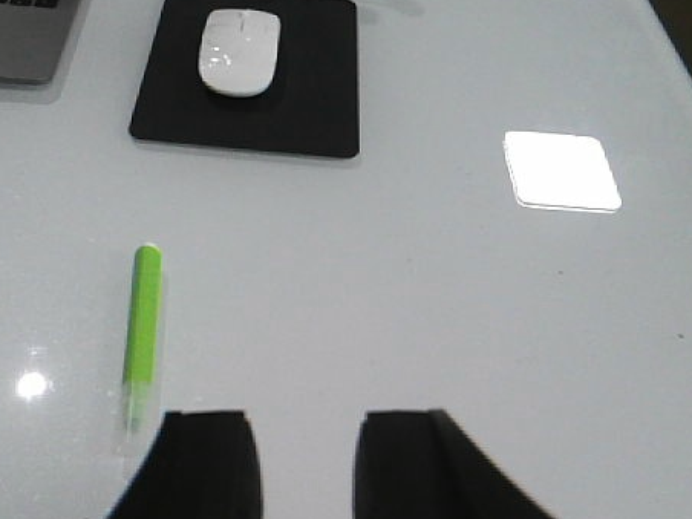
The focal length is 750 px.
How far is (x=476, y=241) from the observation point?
50.4 centimetres

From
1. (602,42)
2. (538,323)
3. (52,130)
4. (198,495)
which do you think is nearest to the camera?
(198,495)

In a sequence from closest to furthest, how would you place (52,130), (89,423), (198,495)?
(198,495), (89,423), (52,130)

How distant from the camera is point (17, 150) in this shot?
0.499 metres

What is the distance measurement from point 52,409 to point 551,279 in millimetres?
310

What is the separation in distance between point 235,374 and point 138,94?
0.826 feet

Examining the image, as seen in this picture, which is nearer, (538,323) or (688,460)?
(688,460)

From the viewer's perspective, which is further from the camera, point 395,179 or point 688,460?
point 395,179

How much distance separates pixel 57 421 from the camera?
1.240 feet

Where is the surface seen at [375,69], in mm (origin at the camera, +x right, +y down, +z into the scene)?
(24, -153, 612)

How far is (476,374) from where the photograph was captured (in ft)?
1.428

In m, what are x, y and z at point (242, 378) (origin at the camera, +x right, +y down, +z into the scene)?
(-0.057, 0.066, 0.411)

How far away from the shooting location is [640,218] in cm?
54.0

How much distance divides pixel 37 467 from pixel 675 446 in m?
0.335

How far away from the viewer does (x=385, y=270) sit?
477 mm

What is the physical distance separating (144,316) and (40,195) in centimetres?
12.8

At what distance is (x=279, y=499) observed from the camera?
370 millimetres

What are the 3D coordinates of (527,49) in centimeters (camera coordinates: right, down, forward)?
(15.3, -17.8, 65.9)

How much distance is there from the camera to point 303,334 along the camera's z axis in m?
0.436

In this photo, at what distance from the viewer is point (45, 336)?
409 millimetres

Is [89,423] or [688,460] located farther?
[688,460]

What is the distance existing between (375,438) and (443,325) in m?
0.350

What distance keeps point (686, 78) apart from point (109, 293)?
507 millimetres
